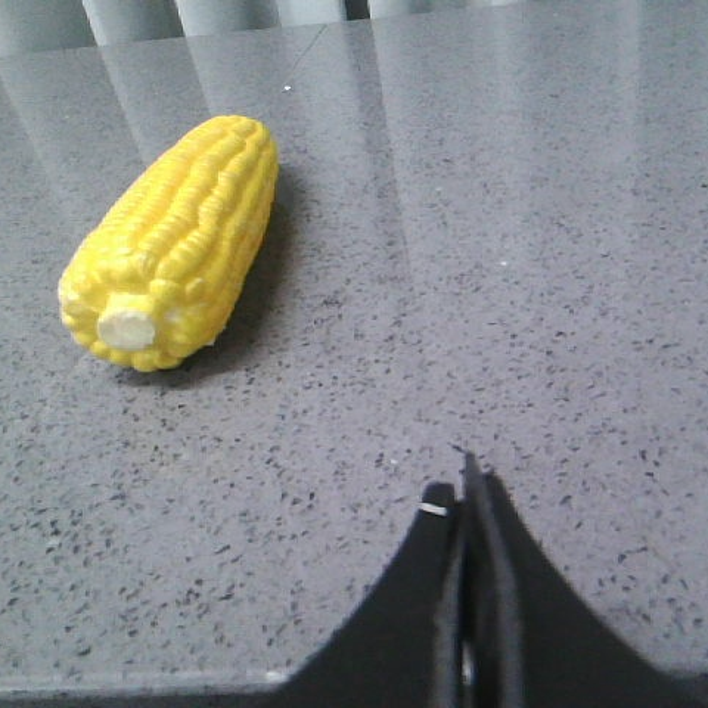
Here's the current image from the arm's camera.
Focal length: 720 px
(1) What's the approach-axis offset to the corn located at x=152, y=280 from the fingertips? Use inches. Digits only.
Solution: 4.3
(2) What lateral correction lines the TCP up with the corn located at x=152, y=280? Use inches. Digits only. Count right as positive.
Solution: -3.6
